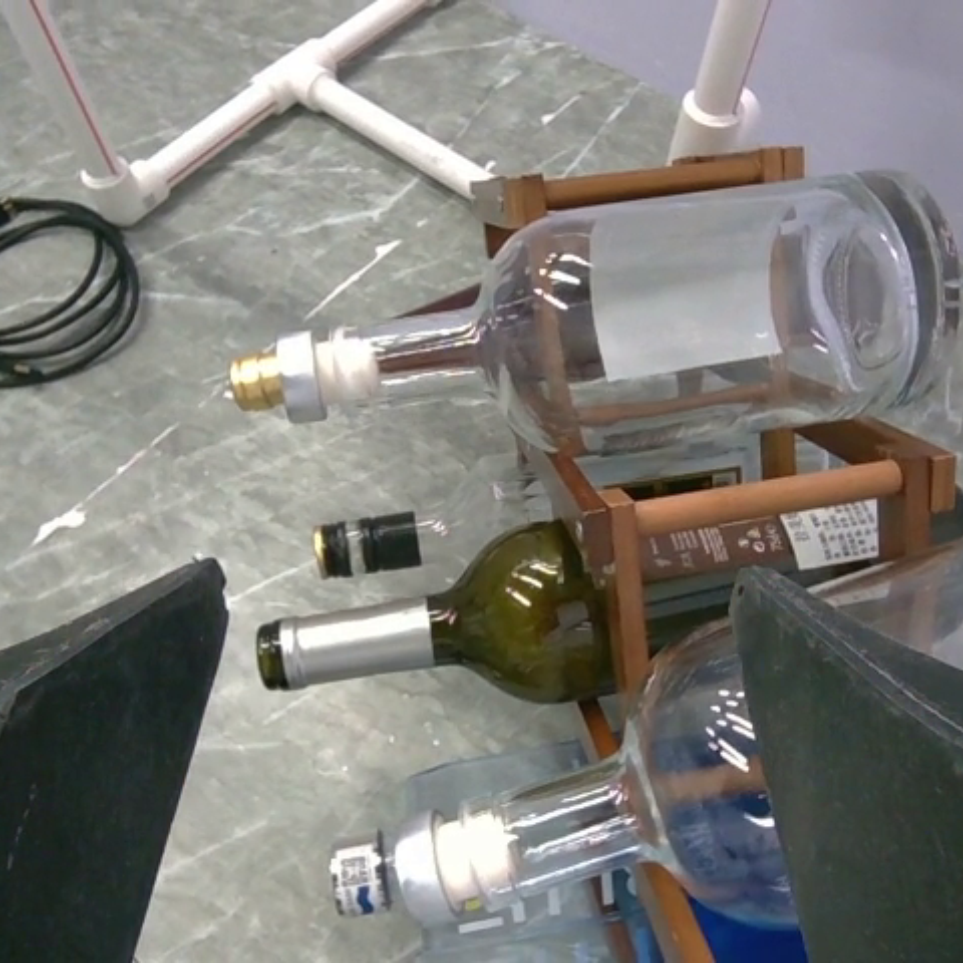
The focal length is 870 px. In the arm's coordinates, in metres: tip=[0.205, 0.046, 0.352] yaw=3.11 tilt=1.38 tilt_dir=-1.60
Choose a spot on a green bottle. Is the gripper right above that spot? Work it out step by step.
Green bottle: at (518, 626)
Going straight down, the gripper lands at: (497, 839)
Gap right in the picture ≈ 0.010 m
Gap up in the picture ≈ 0.058 m
Picture right, in the arm's axes = (cos(yaw), sin(yaw)) = (cos(3.11), sin(3.11)) = (-1.000, 0.032)
Picture up, in the arm's axes = (-sin(yaw), cos(yaw)) = (-0.032, -1.000)
Move = gap right × picture right + gap up × picture up = 0.010 × (-1.000, 0.032) + 0.058 × (-0.032, -1.000) = (-0.012, -0.058) m
Target = tip + move = (0.205, 0.046) + (-0.012, -0.058) = (0.193, -0.012) m
Length of the move = √((-0.012)² + (-0.058)²) = 0.059 m
Lined up (within 0.02 m)? 0.059 ≥ 0.02, so no
